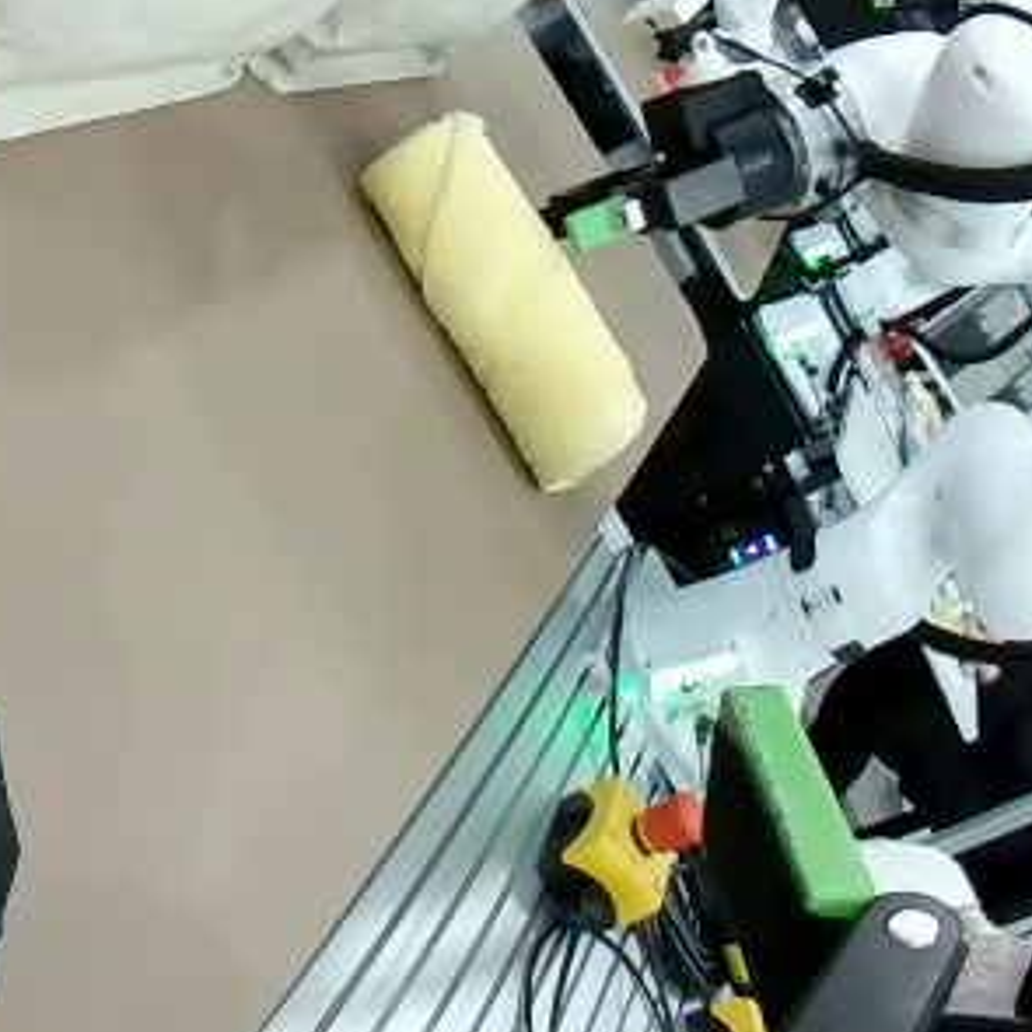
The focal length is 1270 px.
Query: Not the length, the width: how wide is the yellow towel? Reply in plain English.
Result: The real width of the yellow towel is roughly 3.2 inches.
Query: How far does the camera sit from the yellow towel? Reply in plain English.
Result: From the viewpoint of this photo, the yellow towel is 27.0 inches away.
